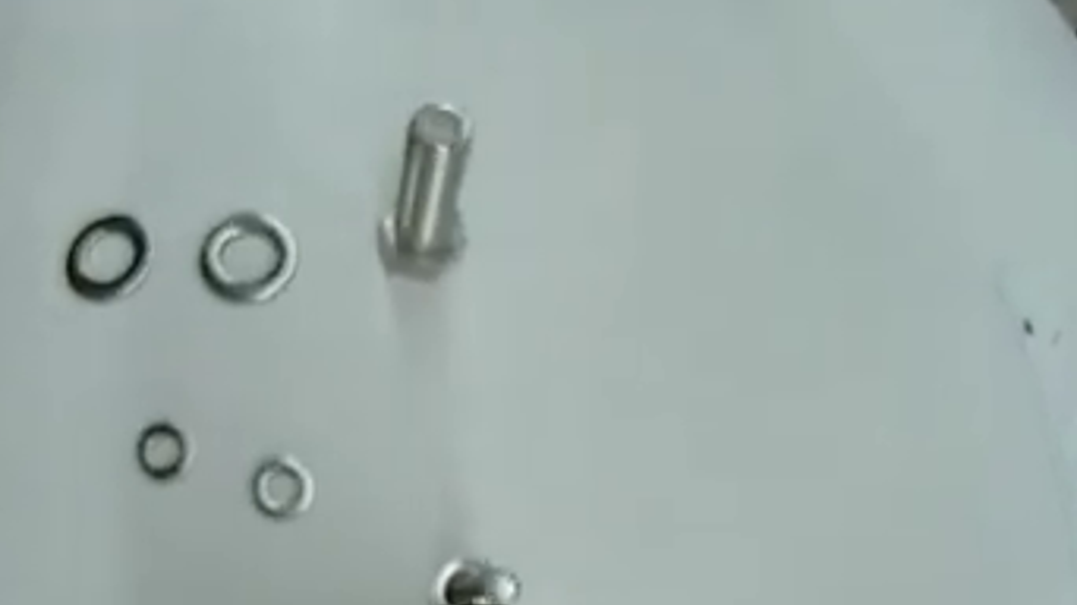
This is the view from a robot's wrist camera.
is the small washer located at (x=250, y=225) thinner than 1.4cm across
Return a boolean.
False
